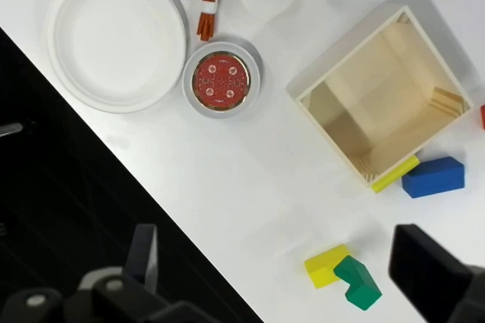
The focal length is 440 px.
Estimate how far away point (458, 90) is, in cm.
44.0
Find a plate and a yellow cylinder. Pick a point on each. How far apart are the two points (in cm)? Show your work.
Plate: at (117, 39), depth ≈ 48.1 cm
Yellow cylinder: at (396, 174), depth ≈ 51.2 cm
Difference in the image plane ≈ 35.2 cm
Depth difference = 51.2 − 48.1 = 3.1 cm
Total distance = √(difference in the image plane² + depth difference²) = √(35.2² + 3.1²) = 35.3 cm
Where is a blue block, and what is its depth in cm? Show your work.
Pixel: (433, 177)
Edges: (429, 160), (437, 194)
Apparent span = √((437 − 429)² + (194 − 160)²) = 35 px
True span ≈ 4.1 cm
Distance = focal length × true span ÷ apparent span = 440 × 4.1 ÷ 35 = 51.5 cm
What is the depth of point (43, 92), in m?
1.249
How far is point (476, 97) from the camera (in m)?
0.498
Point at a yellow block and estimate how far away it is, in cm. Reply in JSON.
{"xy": [323, 264], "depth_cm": 57.0}
